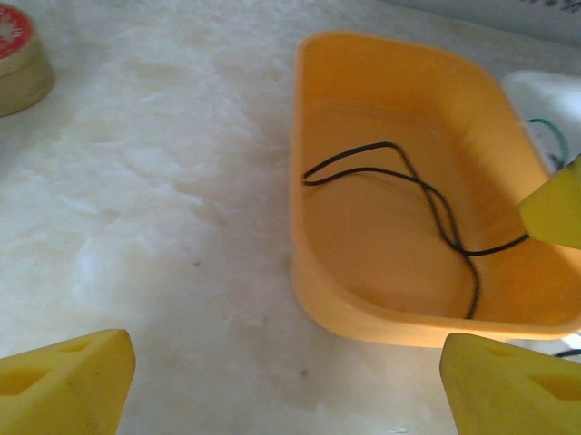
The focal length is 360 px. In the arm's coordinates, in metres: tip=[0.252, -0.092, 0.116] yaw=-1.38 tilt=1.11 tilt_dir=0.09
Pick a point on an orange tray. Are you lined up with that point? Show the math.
Orange tray: at (313, 272)
Spot straight below the gripper: (246, 413)
Gap right in the picture ≈ 0.019 m
Gap up in the picture ≈ 0.046 m
Picture right, in the arm's axes = (cos(yaw), sin(yaw)) = (cos(-1.38), sin(-1.38)) = (0.190, -0.982)
Picture up, in the arm's axes = (-sin(yaw), cos(yaw)) = (0.982, 0.190)
Move = gap right × picture right + gap up × picture up = 0.019 × (0.190, -0.982) + 0.046 × (0.982, 0.190) = (0.049, -0.010) m
Goal = tip + move = (0.252, -0.092) + (0.049, -0.010) = (0.301, -0.102) m
Length of the move = √(0.049² + (-0.010)²) = 0.050 m
Lined up (within 0.02 m)? 0.050 ≥ 0.02, so no
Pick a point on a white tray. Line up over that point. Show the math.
White tray: at (545, 94)
Spot straight below the gripper: (246, 413)
Gap right in the picture ≈ 0.238 m
Gap up in the picture ≈ 0.245 m
Picture right, in the arm's axes = (cos(yaw), sin(yaw)) = (cos(-1.38), sin(-1.38)) = (0.190, -0.982)
Picture up, in the arm's axes = (-sin(yaw), cos(yaw)) = (0.982, 0.190)
Move = gap right × picture right + gap up × picture up = 0.238 × (0.190, -0.982) + 0.245 × (0.982, 0.190) = (0.286, -0.187) m
Goal = tip + move = (0.252, -0.092) + (0.286, -0.187) = (0.538, -0.279) m
Length of the move = √(0.286² + (-0.187)²) = 0.342 m
Already lined up (within 0.02 m)? 0.342 ≥ 0.02, so no
